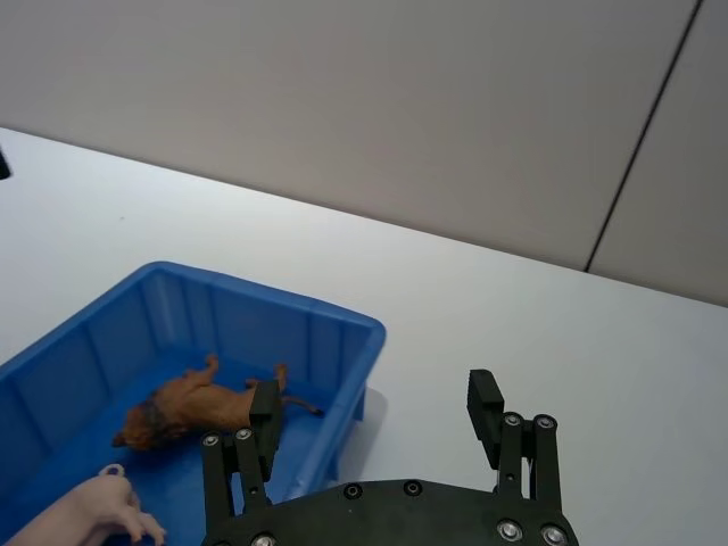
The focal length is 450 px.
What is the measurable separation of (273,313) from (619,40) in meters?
0.361

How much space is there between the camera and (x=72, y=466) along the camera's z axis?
25.6cm

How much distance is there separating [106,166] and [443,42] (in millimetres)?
456

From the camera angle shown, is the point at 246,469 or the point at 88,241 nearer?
the point at 246,469

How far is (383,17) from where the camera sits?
1.409 ft

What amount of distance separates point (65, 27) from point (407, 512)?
2.276ft

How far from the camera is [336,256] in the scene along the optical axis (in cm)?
46.7

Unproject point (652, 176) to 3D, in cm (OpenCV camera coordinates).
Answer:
(27.0, -9.0, 41.2)

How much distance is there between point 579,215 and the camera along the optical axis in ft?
1.493

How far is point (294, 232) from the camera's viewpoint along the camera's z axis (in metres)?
0.498

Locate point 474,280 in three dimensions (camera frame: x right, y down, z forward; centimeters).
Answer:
(11.3, 0.7, 45.0)

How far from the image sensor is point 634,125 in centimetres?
39.8

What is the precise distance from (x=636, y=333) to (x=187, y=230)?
0.457 m

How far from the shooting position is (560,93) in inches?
16.04

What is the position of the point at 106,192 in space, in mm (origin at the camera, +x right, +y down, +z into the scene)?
(-309, -98, 537)

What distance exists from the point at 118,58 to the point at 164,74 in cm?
6.6

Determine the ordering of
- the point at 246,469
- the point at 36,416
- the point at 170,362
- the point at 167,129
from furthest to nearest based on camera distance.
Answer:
1. the point at 167,129
2. the point at 170,362
3. the point at 36,416
4. the point at 246,469

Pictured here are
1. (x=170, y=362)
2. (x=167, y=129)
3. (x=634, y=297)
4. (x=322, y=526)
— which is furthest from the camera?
(x=167, y=129)

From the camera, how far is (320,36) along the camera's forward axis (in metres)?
0.458

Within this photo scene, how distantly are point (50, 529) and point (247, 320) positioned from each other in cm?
14.9

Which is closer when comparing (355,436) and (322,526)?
(322,526)

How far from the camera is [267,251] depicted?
46.6 centimetres

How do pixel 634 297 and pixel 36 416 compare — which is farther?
pixel 634 297
